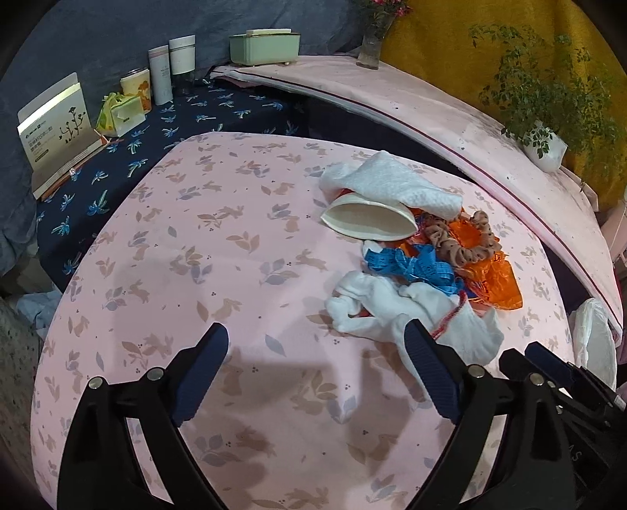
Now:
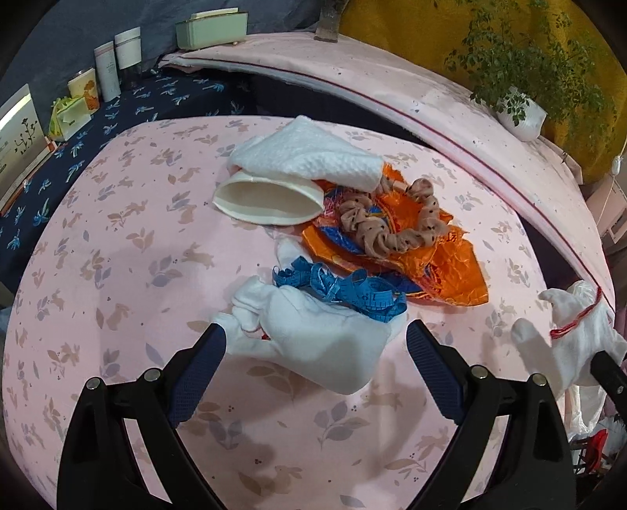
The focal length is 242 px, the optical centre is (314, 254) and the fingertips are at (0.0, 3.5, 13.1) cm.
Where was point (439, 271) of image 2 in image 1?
[487, 284]
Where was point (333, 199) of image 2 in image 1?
[420, 223]
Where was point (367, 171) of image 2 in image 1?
[452, 205]
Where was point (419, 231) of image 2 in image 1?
[485, 247]
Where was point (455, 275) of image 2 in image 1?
[498, 287]
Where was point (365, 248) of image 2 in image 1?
[450, 259]
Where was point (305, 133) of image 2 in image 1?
[399, 169]
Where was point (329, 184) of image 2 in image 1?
[419, 212]
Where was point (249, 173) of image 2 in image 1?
[364, 197]
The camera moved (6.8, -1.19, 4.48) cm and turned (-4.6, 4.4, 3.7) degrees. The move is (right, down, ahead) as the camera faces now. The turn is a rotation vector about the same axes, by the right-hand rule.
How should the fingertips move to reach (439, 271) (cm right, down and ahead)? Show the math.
Match in image 1: (487, 284)
Lens distortion: too large to triangulate
Depth ≈ 17.9 cm
Right of the camera ≈ 10.3 cm
Down from the camera ≈ 1.3 cm
Offset = (right, down, depth) - fingertips = (10.3, 1.3, 17.9) - (0.0, 3.5, 13.1) = (10.3, -2.2, 4.8) cm
Would closing now pinch that exact spot? no
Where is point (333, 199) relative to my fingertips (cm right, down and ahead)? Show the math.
Match in image 1: (420, 223)
Lens distortion: too large to triangulate
Depth ≈ 17.1 cm
Right of the camera = (x - centre x) · depth / focal length = (333 - 314) · 17.1 / 242 = 1.3 cm
Down from the camera = (y - centre y) · depth / focal length = (199 - 254) · 17.1 / 242 = -3.9 cm
Offset = (right, down, depth) - fingertips = (1.3, -3.9, 17.1) - (0.0, 3.5, 13.1) = (1.3, -7.4, 4.0) cm
Would closing now pinch that exact spot? no
